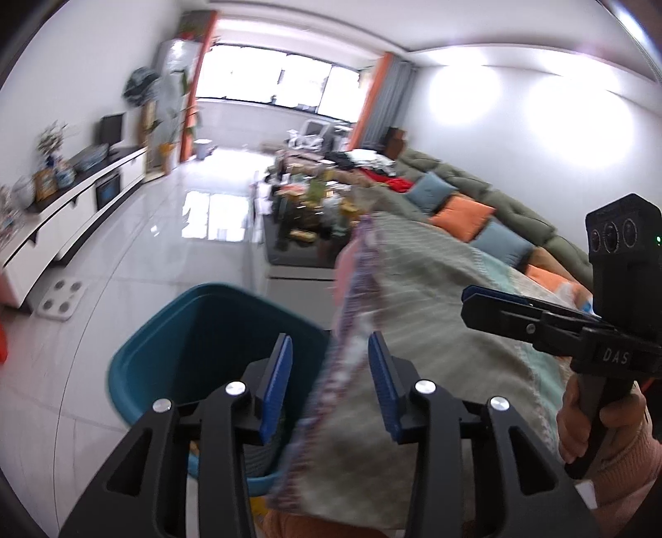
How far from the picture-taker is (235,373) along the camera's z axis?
0.30 meters

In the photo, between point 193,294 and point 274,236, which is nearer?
point 193,294

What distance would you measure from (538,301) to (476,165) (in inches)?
101.89

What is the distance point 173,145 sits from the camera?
2248 millimetres

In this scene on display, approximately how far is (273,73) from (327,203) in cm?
417.6

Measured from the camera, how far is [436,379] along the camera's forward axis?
0.17m

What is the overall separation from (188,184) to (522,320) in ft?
9.29

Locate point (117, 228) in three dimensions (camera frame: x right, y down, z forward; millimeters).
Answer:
(-1521, -336, 1304)

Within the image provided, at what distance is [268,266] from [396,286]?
61.0 cm

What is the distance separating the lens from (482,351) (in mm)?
216

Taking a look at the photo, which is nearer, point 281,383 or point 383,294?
point 281,383

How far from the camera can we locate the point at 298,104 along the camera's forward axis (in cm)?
392.6

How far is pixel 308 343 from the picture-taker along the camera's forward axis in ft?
0.89

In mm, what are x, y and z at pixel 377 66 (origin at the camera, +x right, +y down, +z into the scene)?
(667, -3050, 2732)

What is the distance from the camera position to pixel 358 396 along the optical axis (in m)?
0.15

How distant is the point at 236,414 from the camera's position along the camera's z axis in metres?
0.07

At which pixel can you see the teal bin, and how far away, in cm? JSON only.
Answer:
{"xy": [165, 331], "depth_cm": 22.9}

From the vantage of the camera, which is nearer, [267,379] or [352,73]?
[267,379]
